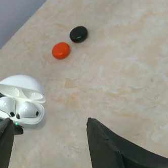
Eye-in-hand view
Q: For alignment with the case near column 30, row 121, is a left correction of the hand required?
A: yes
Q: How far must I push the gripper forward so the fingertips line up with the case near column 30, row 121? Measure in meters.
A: approx. 0.009 meters
